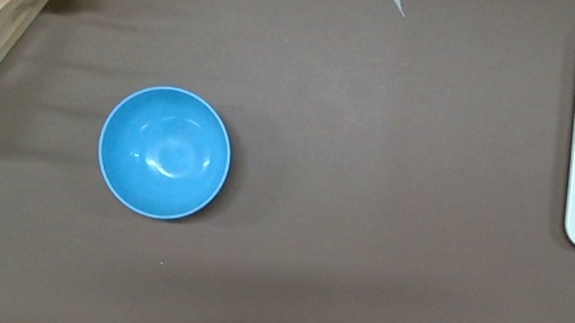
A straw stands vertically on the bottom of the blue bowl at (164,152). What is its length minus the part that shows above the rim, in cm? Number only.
3.2
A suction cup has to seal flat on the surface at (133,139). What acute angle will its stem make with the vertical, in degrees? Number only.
33
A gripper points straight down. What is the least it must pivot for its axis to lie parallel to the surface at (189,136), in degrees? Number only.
79
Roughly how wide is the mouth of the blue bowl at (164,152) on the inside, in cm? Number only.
12.4
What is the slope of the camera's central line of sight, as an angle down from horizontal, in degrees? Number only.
88
